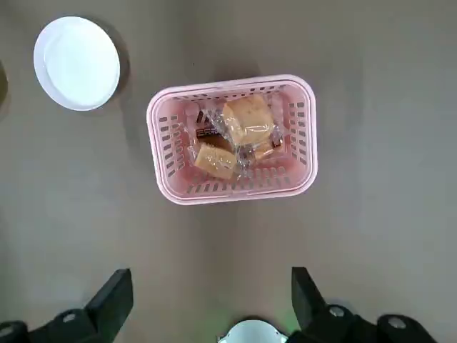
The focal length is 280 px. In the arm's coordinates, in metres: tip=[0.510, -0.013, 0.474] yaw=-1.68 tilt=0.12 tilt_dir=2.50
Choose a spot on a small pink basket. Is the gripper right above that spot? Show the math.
Small pink basket: at (286, 176)
Going straight down, the gripper lands at: (237, 160)
Gap right in the picture ≈ 0.092 m
Gap up in the picture ≈ -0.033 m
Picture right, in the arm's axes = (cos(yaw), sin(yaw)) = (cos(-1.68), sin(-1.68)) = (-0.109, -0.994)
Picture up, in the arm's axes = (-sin(yaw), cos(yaw)) = (0.994, -0.109)
Move = gap right × picture right + gap up × picture up = 0.092 × (-0.109, -0.994) + (-0.033) × (0.994, -0.109) = (-0.043, -0.088) m
Goal = tip + move = (0.510, -0.013) + (-0.043, -0.088) = (0.467, -0.101) m
Distance to move = √((-0.043)² + (-0.088)²) = 0.098 m
Lined up (within 0.02 m)? 0.098 ≥ 0.02, so no
